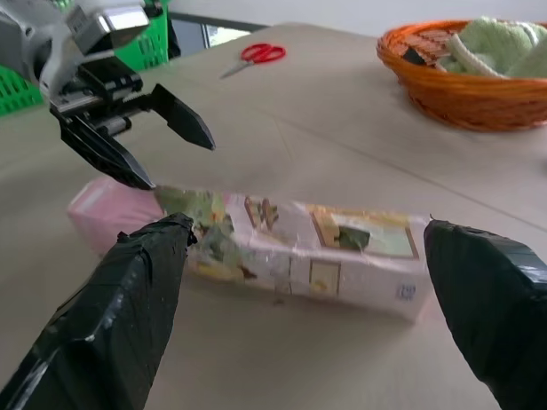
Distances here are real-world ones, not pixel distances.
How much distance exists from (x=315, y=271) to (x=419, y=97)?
29.3 cm

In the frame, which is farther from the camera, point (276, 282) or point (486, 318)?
point (276, 282)

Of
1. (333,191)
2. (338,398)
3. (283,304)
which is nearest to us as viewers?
(338,398)

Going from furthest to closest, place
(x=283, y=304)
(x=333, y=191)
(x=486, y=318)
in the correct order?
1. (x=333, y=191)
2. (x=283, y=304)
3. (x=486, y=318)

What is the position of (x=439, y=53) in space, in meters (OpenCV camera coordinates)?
(0.231, -0.210, 0.483)

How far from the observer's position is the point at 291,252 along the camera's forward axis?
232mm

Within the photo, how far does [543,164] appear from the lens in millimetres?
337

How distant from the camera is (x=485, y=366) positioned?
0.07 metres

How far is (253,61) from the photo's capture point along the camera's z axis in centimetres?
62.4

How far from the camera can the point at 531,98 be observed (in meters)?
0.33

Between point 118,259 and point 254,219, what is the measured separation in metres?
0.18

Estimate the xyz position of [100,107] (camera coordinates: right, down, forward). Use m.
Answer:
(-0.132, -0.075, 0.264)

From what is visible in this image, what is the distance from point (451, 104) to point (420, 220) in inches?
8.82

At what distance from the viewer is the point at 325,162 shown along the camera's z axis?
0.37 meters

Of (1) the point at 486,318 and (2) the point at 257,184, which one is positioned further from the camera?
(2) the point at 257,184

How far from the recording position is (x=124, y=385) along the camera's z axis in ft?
0.20

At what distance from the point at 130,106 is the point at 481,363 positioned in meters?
0.28

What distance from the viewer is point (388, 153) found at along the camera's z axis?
37.2 cm

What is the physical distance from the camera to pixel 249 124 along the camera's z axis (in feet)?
1.46

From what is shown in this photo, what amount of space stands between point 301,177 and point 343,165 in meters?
0.05

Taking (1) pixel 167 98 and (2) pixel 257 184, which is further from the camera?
(2) pixel 257 184

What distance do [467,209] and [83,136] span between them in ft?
1.02

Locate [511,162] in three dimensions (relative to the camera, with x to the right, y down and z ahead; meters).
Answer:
(0.235, -0.042, 0.343)
